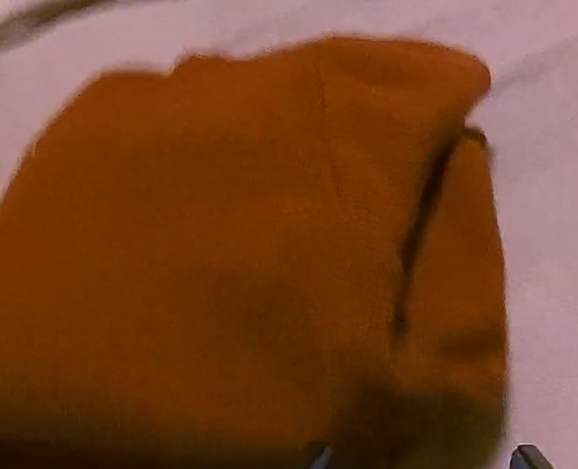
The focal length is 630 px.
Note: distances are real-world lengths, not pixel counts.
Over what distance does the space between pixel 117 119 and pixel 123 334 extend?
0.452ft

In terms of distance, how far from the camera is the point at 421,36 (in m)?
0.376

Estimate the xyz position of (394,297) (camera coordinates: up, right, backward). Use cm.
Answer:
(-1.6, 2.7, -16.1)

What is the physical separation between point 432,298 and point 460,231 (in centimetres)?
3.2

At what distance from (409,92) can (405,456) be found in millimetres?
135

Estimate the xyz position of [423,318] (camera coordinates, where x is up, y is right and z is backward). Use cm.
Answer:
(-2.2, 3.5, -16.2)

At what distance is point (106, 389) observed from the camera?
0.178m

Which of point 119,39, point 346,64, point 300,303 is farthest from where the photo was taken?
point 119,39

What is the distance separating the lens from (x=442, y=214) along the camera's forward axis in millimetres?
194

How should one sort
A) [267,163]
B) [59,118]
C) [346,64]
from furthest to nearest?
[59,118] → [346,64] → [267,163]

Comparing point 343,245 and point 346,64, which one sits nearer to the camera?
point 343,245

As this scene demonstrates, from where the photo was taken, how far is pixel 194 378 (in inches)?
6.87

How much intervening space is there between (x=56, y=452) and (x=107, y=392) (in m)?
0.055

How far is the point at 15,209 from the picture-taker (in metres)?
0.260

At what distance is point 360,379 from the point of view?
0.155 meters

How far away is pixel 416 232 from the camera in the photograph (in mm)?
190

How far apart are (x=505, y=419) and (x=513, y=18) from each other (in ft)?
0.921

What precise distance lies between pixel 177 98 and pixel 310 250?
0.154 metres

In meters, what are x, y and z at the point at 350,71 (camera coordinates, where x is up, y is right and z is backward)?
(0.068, 0.024, -0.256)

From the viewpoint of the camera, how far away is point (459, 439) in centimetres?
18.0

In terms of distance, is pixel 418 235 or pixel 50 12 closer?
pixel 418 235

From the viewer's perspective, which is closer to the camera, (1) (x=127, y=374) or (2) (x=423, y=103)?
(1) (x=127, y=374)

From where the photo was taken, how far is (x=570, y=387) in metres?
0.180
